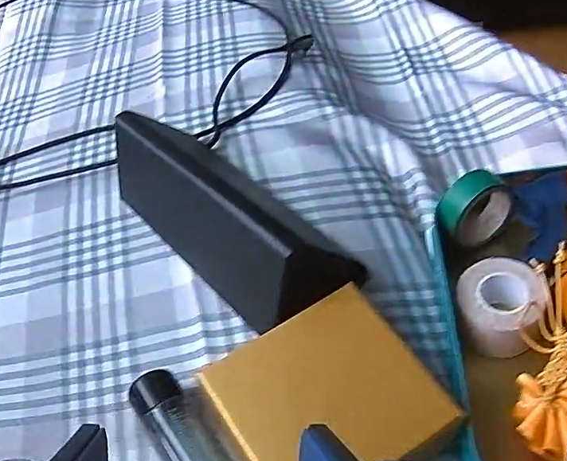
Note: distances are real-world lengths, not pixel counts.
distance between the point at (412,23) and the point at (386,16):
3 centimeters
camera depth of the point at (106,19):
57 centimeters
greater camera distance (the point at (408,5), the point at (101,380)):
the point at (408,5)
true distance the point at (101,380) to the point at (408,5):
43 centimeters
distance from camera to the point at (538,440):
23 centimeters
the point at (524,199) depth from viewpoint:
32 centimeters
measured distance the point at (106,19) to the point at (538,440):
54 centimeters
